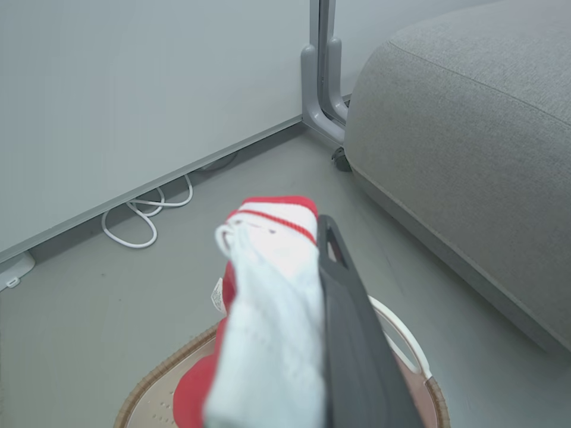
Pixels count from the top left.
**How far into the scene is the red-striped cuff at x=270, y=279, counting from the camera? Reply in plain English.**
I'd estimate 2.8 inches.

**What's the depth of the point at x=439, y=164 in this frame? Reply in plain English.**
That's 14.5 inches.

**Please compare the point at x=172, y=274 and the point at x=6, y=133 and say which is nearer to the camera. Reply in plain English.**
The point at x=6, y=133.

